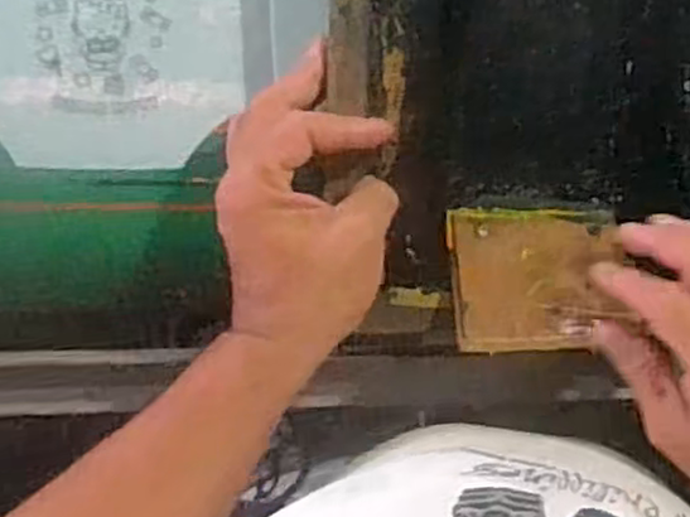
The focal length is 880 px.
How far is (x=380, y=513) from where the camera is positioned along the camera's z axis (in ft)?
1.322

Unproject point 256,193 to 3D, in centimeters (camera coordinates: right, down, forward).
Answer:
(-3.9, -3.2, 44.3)

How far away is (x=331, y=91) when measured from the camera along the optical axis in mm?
491

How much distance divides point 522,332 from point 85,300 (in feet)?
0.895

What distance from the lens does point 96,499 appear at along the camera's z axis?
42.8 centimetres

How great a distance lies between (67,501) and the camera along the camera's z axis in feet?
1.422

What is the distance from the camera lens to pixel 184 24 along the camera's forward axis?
552 mm

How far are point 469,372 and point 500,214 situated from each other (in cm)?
11.1

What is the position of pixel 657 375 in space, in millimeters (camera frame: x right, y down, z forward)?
(162, 60, 433)

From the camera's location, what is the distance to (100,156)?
0.552 metres

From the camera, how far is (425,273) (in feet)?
1.739

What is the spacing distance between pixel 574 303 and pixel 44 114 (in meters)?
0.327

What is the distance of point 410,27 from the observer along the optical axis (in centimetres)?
53.1

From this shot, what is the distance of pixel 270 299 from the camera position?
447 mm

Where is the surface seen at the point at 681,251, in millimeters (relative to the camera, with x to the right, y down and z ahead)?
(175, -4, 433)
